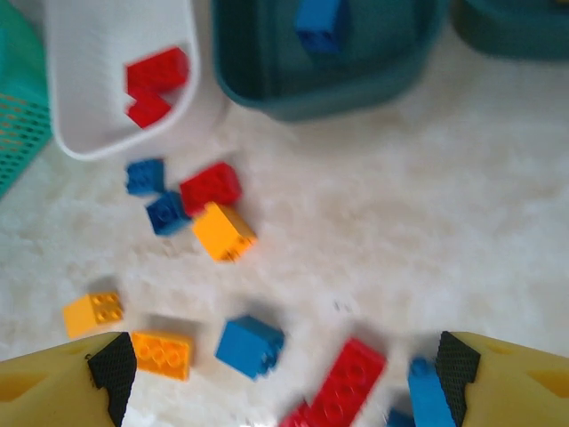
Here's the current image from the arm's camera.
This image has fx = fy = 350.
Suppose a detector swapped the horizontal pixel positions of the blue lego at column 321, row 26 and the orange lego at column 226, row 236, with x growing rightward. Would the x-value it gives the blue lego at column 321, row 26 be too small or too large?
too small
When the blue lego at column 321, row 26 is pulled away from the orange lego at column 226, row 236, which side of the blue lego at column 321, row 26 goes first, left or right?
right
